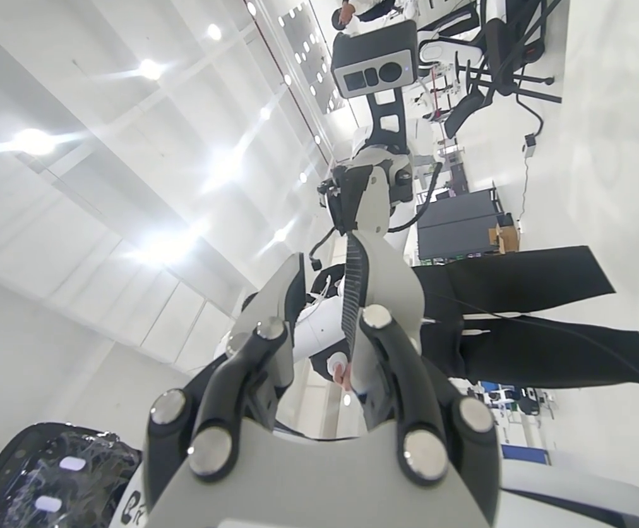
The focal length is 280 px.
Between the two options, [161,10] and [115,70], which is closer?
[115,70]

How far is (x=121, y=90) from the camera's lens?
11.284 ft

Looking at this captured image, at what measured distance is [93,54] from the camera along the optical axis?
3231 mm

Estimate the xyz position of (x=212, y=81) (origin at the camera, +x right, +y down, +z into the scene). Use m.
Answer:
(-1.721, -2.939, 4.384)

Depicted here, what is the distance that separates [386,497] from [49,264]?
418.3 cm

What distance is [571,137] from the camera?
30.3 cm

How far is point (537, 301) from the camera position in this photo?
707mm

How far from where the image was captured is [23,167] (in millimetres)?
2890

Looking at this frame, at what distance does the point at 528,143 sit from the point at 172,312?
4.63m

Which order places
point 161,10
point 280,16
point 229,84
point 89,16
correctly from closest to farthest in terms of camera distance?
point 89,16, point 161,10, point 229,84, point 280,16

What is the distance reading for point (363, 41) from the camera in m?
0.21

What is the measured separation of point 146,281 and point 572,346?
13.670 ft

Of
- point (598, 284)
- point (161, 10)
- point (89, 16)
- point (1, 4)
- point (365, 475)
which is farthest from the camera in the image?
point (161, 10)

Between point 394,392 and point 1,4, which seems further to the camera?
point 1,4

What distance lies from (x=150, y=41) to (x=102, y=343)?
4.00 meters

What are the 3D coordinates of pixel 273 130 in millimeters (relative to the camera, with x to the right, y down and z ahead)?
(-916, -2631, 5407)

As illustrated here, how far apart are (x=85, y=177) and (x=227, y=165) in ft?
6.21

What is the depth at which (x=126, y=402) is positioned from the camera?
11.662 feet

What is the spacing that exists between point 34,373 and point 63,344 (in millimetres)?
333

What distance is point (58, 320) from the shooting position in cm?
315.5

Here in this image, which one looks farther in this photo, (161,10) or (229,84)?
(229,84)

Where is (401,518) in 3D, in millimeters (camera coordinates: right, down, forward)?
(15, 46, 53)

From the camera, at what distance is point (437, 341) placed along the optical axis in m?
0.79
